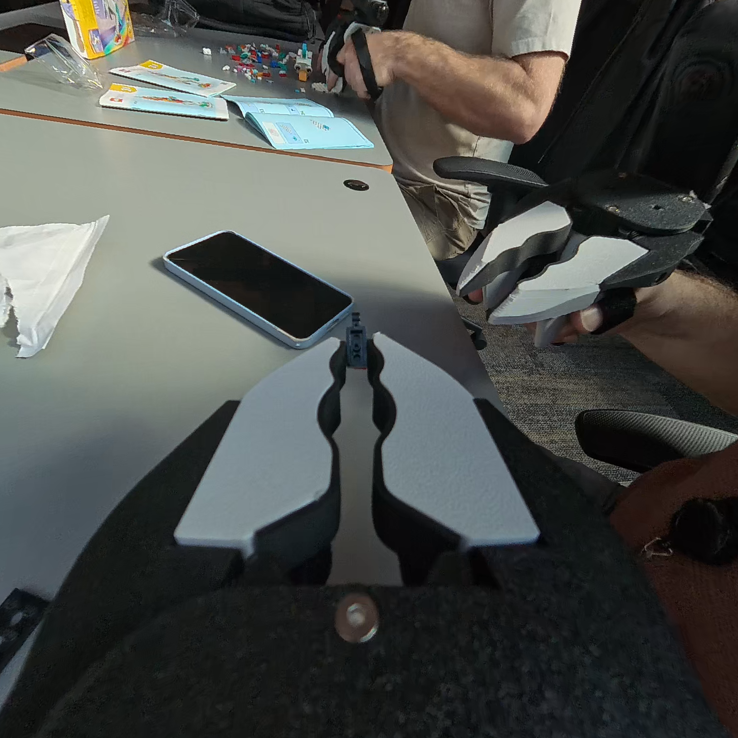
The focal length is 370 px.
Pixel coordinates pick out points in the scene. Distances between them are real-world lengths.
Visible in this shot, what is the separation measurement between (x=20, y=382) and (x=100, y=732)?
9.45 inches

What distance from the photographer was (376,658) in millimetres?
46

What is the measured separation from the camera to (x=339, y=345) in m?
0.119

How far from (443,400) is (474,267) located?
0.136 m

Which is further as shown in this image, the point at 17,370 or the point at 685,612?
the point at 17,370

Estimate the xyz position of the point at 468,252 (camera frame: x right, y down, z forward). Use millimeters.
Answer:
(246, -289, 900)

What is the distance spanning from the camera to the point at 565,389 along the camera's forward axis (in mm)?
1398

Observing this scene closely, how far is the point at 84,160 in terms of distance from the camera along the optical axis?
0.394 m

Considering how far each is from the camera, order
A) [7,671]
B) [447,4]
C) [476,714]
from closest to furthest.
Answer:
[476,714] → [7,671] → [447,4]

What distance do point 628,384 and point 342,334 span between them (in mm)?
1602

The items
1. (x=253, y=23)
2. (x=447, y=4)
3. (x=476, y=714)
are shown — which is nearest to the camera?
(x=476, y=714)

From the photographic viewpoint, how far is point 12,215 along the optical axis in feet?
1.004

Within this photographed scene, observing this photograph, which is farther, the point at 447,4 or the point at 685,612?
the point at 447,4

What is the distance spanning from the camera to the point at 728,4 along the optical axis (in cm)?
16.3

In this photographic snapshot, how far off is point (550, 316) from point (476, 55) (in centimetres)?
73.4

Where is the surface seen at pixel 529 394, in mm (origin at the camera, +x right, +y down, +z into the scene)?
(582, 88, 1340)

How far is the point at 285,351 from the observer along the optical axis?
26.1cm

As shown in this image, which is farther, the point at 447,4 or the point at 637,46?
the point at 637,46

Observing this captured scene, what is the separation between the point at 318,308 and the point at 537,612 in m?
0.257

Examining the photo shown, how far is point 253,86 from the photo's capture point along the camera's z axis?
0.716m

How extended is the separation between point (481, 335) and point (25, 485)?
1407 mm

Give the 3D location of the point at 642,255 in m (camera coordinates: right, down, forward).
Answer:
(0.148, -0.062, 0.200)

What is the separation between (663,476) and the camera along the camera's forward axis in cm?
27.6
